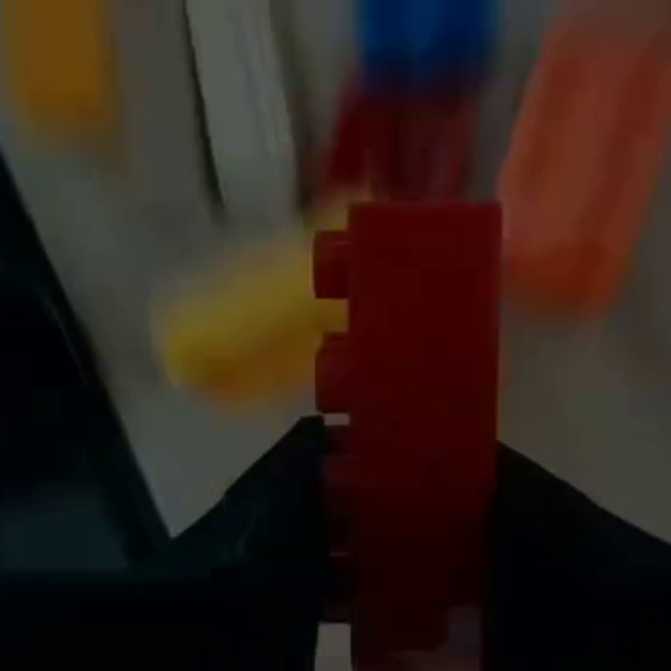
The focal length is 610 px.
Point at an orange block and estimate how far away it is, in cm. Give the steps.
Location: (604, 95)
Opposite edges: (518, 118), (660, 166)
Size in the image = √((660 - 518)² + (166 - 118)²) = 150 px
Actual size ≈ 3.4 cm
Depth = focal length · actual size / size in the image = 610 · 3.4 / 150 = 13.8 cm
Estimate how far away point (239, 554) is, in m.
0.060
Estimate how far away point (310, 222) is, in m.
0.168
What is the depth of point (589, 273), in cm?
14.2
